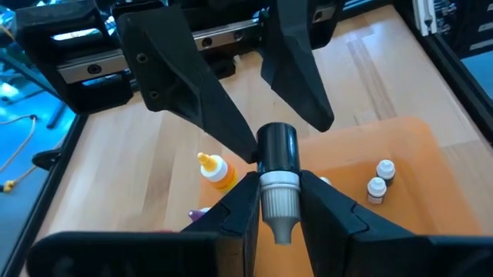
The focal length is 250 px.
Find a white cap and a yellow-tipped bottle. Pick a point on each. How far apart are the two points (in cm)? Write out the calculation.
White cap: pixel (386, 168), depth ≈ 25.9 cm
Yellow-tipped bottle: pixel (218, 171), depth ≈ 27.1 cm
Offset in the image plane ≈ 17.7 cm
Depth offset = 27.1 - 25.9 = 1.2 cm
Straight-line distance = √(offset in the image plane² + depth offset²) = √(17.7² + 1.2²) = 17.7 cm
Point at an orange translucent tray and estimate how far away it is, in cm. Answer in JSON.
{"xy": [425, 206], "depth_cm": 26.5}
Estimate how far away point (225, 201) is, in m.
0.076
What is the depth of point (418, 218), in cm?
26.2
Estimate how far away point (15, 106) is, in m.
3.380
